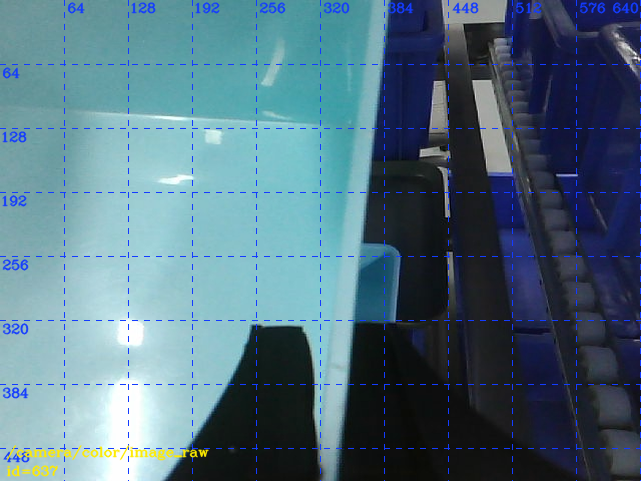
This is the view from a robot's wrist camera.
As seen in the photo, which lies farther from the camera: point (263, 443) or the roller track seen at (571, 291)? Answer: The roller track seen at (571, 291).
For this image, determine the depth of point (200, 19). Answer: 22.2 centimeters.
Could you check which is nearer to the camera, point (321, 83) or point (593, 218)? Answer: Point (321, 83).
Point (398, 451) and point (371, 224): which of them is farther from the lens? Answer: Point (371, 224).
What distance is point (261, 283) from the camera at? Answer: 21.0 centimeters.
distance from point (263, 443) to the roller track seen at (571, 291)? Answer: 45.7 centimeters.
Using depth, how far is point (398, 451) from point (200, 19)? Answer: 20.4 centimeters.
